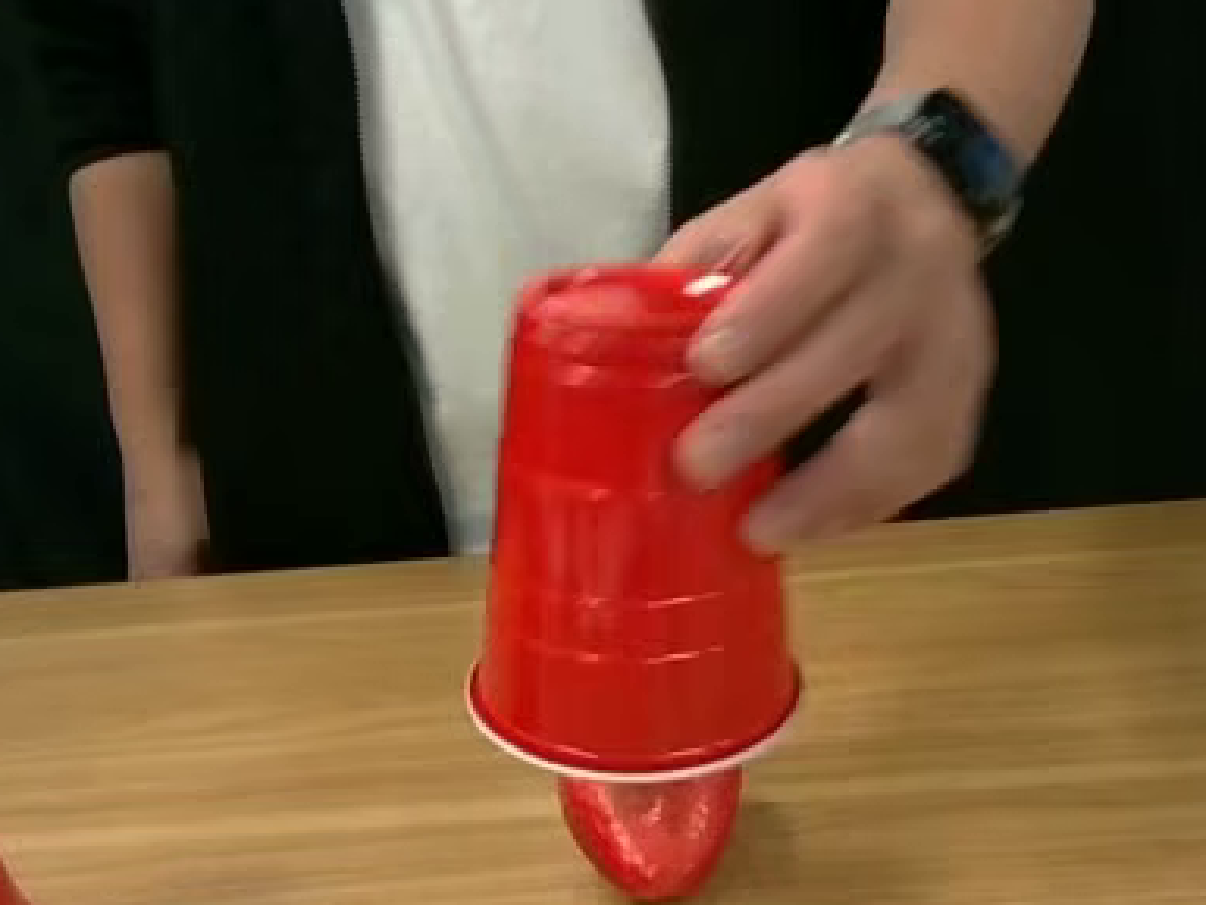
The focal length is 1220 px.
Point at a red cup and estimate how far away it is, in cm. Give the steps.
Pixel: (634, 665)
Edges: (493, 545), (782, 579)
Size in pixels = √((782 - 493)² + (579 - 545)²) = 291 px
True size ≈ 7.3 cm
Depth = focal length × true size / size in pixels = 1220 × 7.3 / 291 = 30.6 cm
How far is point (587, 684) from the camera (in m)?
0.30
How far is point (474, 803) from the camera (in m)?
0.44
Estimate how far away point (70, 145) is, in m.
0.68
